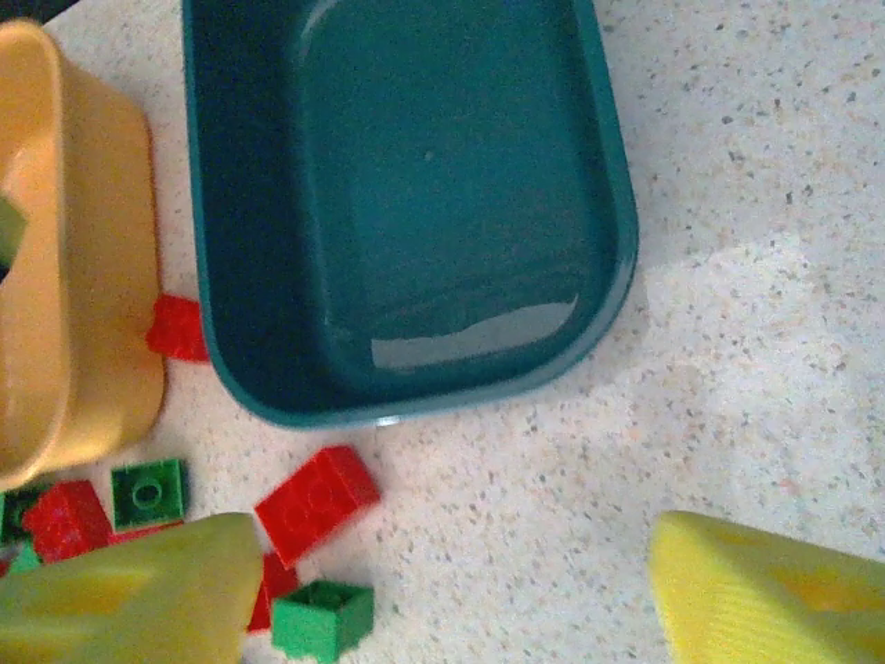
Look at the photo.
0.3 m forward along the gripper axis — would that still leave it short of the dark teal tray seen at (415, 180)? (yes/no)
No
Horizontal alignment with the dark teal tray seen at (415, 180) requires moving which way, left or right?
Left
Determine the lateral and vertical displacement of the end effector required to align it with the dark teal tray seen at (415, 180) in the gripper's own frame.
Left 0.016 m and up 0.026 m
